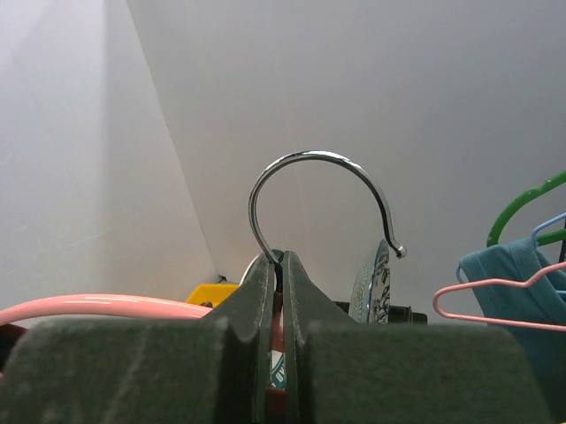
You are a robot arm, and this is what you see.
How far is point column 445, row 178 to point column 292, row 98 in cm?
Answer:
Straight line: 36.0 cm.
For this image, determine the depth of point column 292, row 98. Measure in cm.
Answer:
The camera is 75.9 cm from point column 292, row 98.
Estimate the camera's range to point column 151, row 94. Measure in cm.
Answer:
Around 92.6 cm.
